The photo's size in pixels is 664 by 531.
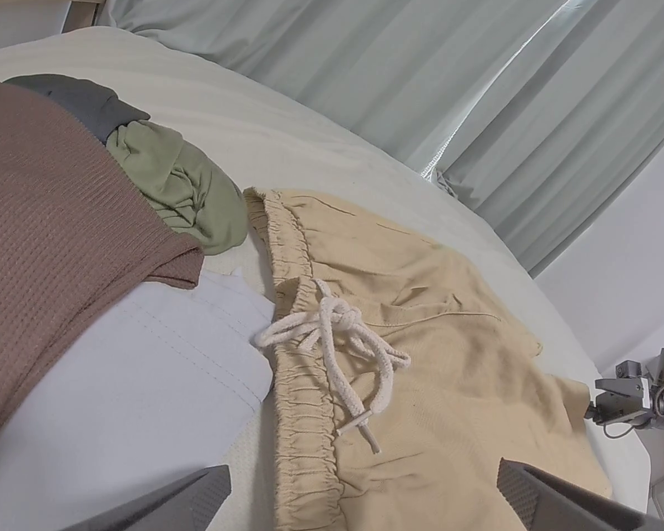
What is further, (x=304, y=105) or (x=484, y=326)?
(x=304, y=105)

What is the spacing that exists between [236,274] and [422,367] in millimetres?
149

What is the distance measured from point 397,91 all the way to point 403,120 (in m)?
0.129

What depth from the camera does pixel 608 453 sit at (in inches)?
11.97

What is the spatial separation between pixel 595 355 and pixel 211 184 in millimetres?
2325

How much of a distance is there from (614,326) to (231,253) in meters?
2.290

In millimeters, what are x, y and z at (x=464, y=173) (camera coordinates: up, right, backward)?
(477, 644, -1345)

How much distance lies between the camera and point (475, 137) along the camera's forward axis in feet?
4.072

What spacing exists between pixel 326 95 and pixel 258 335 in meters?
1.152

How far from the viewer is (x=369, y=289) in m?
0.235

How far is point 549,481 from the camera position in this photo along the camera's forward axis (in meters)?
0.053

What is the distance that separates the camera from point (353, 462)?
121 millimetres

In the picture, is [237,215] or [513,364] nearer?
[237,215]

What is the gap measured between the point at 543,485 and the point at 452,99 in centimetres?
138.8

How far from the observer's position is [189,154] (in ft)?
0.683

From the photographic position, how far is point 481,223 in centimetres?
137.6

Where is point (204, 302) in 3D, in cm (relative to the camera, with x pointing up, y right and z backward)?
(-1.7, -6.3, -13.7)

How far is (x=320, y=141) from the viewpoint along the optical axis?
634mm

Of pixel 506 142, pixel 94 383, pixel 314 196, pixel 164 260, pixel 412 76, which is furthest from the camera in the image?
pixel 506 142

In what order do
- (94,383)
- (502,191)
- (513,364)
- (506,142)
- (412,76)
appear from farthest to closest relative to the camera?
1. (502,191)
2. (506,142)
3. (412,76)
4. (513,364)
5. (94,383)

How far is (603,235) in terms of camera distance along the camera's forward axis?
5.027ft

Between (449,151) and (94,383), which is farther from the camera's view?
(449,151)

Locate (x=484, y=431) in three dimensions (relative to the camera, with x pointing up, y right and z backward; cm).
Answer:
(-14.0, 13.3, -20.1)
